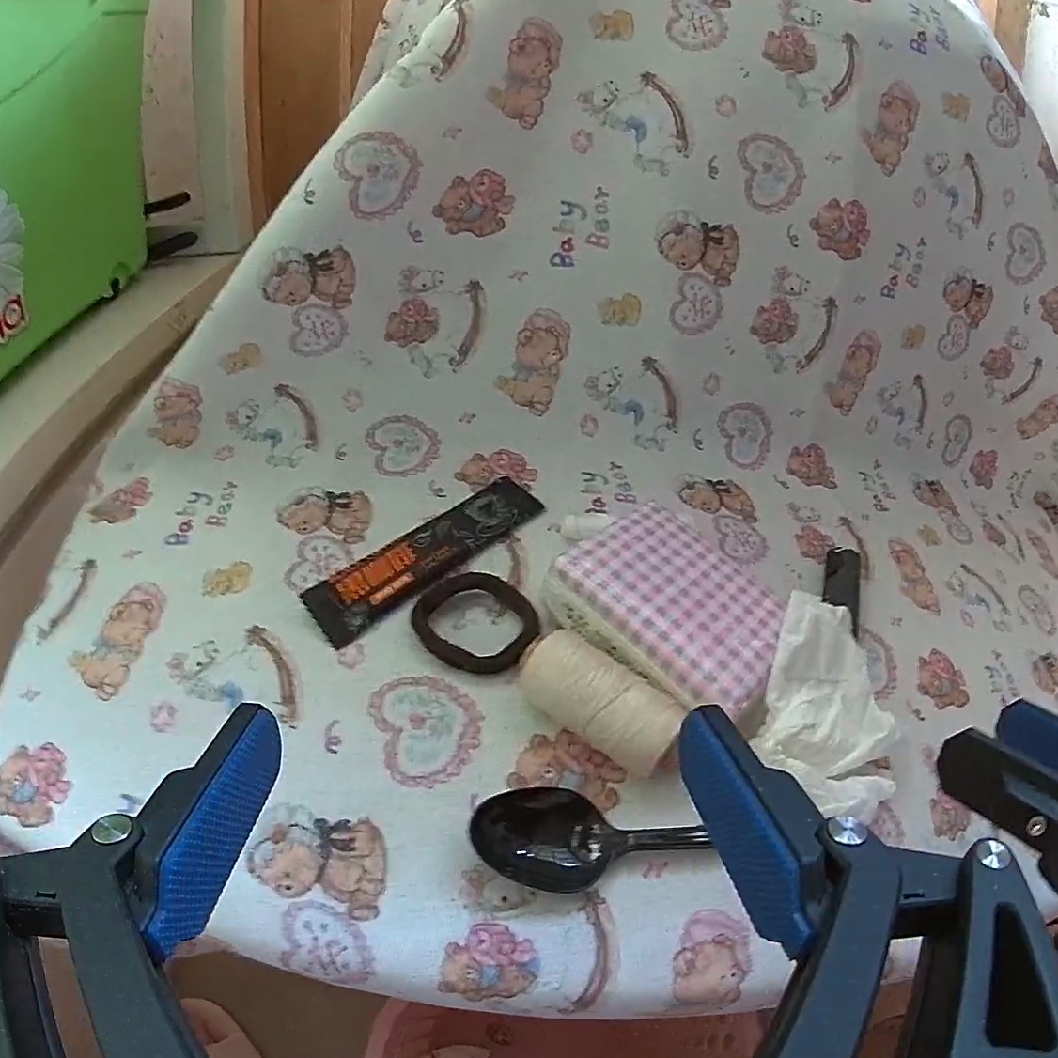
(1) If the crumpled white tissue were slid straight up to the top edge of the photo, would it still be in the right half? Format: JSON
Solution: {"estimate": "yes"}
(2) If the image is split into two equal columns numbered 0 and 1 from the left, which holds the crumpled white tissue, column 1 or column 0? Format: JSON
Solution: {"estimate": "column 1"}
